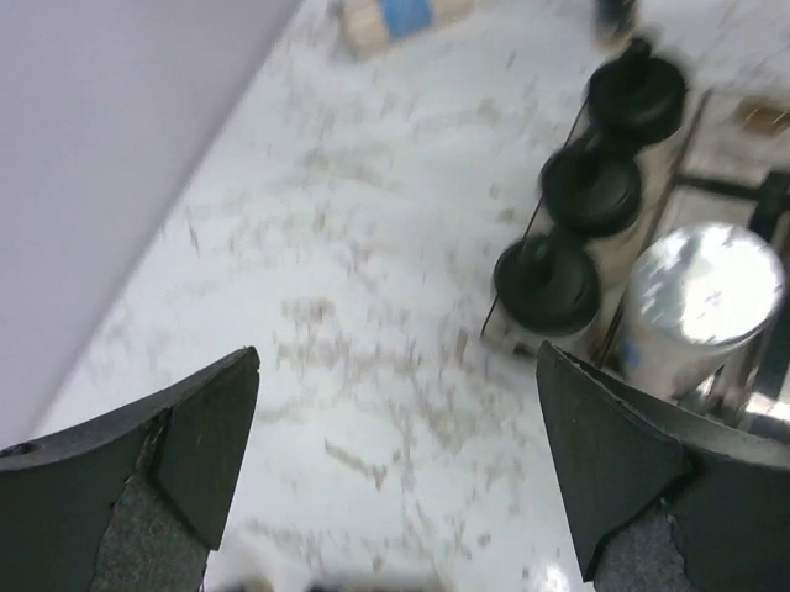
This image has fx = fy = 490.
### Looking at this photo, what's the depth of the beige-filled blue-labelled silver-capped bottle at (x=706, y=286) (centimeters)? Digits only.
20.9

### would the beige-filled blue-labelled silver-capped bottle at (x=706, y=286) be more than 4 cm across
yes

